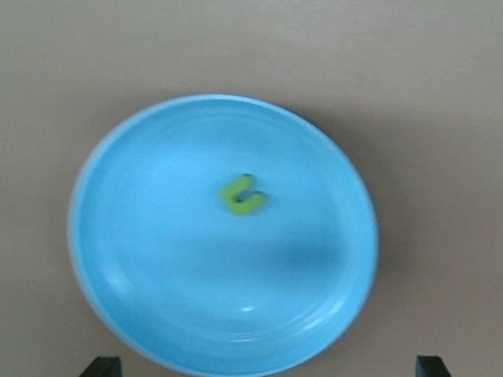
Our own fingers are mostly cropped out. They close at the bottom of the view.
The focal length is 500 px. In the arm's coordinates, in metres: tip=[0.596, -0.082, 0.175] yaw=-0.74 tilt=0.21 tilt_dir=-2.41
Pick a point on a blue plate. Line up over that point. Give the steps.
Blue plate: pixel (145, 290)
Going straight down, the gripper lands at: (291, 195)
Gap right in the image: about -0.104 m
Gap up in the image: about -0.067 m
Image right, in the arm's axes = (cos(yaw), sin(yaw)) = (cos(-0.74), sin(-0.74)) = (0.738, -0.674)
Image up, in the arm's axes = (-sin(yaw), cos(yaw)) = (0.674, 0.738)
Move = gap right * image right + gap up * image up = -0.104 * (0.738, -0.674) + (-0.067) * (0.674, 0.738) = (-0.122, 0.021) m
New position = tip + move = (0.596, -0.082) + (-0.122, 0.021) = (0.474, -0.061) m
Length of the move = sqrt((-0.122)^2 + 0.021^2) = 0.124 m
Lined up to begin with (within 0.02 m)? 0.124 >= 0.02, so no
